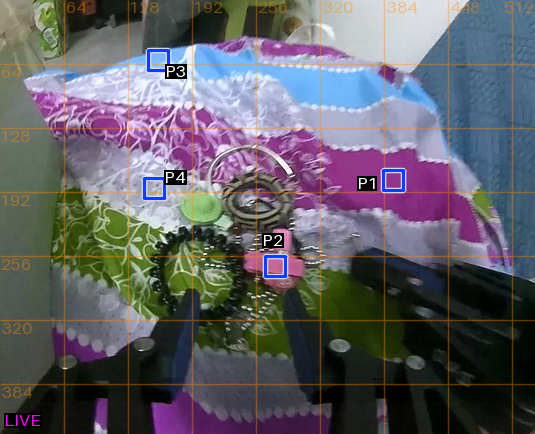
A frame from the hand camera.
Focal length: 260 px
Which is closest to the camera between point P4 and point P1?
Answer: point P4
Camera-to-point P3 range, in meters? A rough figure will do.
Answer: 0.21
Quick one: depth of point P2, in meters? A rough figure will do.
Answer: 0.14
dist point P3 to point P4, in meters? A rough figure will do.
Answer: 0.16
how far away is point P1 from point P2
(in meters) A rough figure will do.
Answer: 0.11
